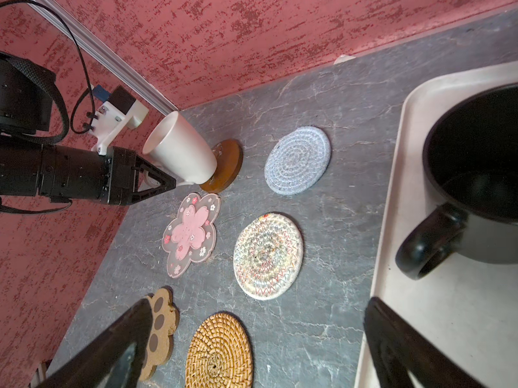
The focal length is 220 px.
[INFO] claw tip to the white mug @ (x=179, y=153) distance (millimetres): 280
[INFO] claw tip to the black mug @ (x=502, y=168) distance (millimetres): 227
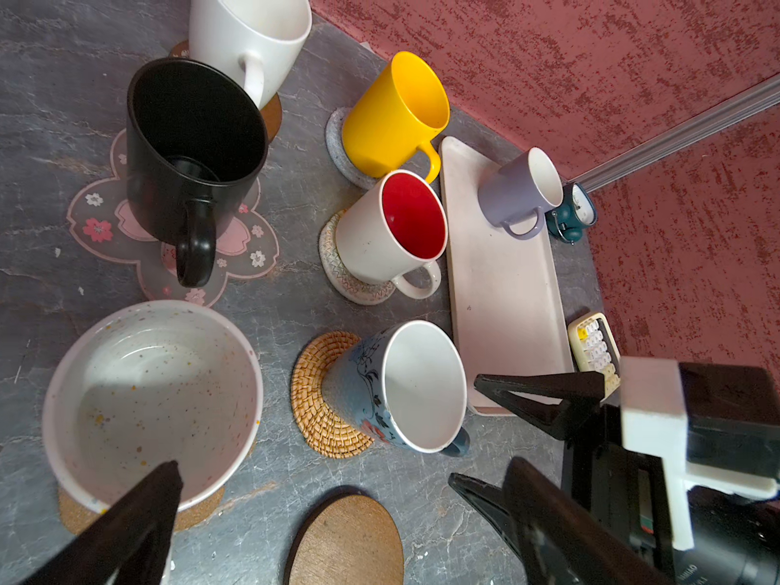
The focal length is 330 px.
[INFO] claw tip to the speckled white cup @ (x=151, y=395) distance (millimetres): 184
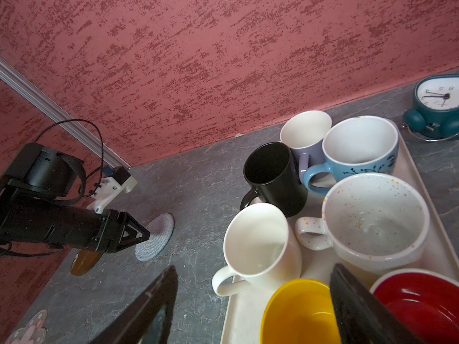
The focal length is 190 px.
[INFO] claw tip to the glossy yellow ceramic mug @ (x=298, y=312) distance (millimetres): 160
